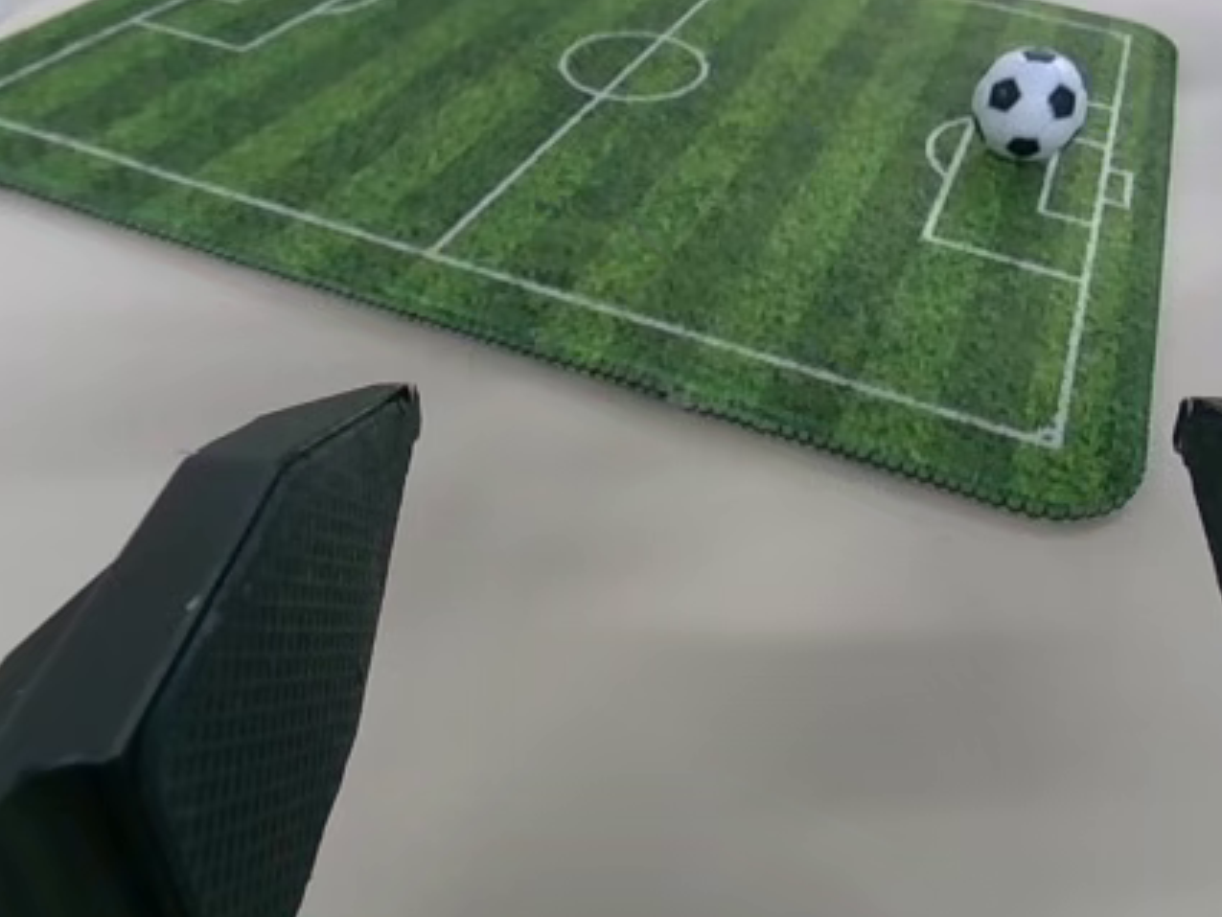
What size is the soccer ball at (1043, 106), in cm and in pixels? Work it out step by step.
Actual span ~ 2.4 cm
Edges: (972, 93), (1085, 115)
Span in pixels = sqrt((1085 - 972)**2 + (115 - 93)**2) = 115 px
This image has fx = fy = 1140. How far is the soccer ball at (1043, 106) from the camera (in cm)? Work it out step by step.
Depth = focal length * actual span / span in pixels = 1140 * 2.4 / 115 = 23.8 cm
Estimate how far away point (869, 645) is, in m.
0.138
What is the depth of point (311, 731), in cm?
7.9
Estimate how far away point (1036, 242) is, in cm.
21.1
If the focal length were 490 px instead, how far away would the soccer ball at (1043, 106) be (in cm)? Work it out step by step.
Depth = focal length * actual span / span in pixels = 490 * 2.4 / 115 = 10.2 cm
